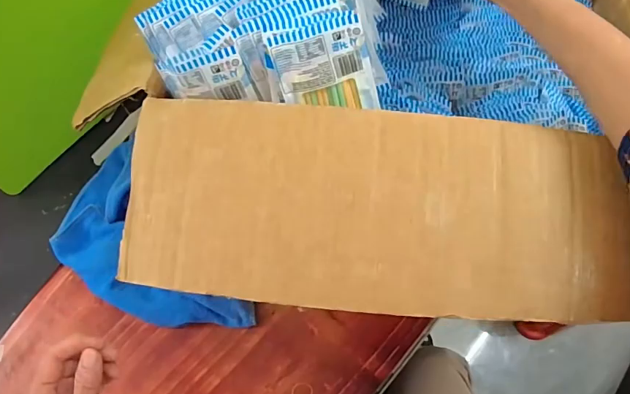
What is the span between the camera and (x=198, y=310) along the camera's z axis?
48.9 centimetres

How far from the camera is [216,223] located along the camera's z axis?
271mm

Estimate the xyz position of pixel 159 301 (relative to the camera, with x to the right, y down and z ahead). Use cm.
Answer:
(-18.0, 11.9, 49.2)

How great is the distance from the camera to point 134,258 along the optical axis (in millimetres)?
276

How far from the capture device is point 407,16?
403 millimetres

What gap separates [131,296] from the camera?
0.493m

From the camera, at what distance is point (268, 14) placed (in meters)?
0.297

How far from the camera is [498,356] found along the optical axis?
1033 mm

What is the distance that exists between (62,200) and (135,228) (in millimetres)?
363

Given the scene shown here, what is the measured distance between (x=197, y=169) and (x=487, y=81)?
258 millimetres

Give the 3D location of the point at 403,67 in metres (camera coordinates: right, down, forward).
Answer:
(0.077, -0.113, 0.380)

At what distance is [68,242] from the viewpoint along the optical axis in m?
0.525

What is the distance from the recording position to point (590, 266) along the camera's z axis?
23.9cm

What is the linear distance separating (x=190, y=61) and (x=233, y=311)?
0.949ft

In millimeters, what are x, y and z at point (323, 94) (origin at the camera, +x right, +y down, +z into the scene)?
(6, -72, 315)
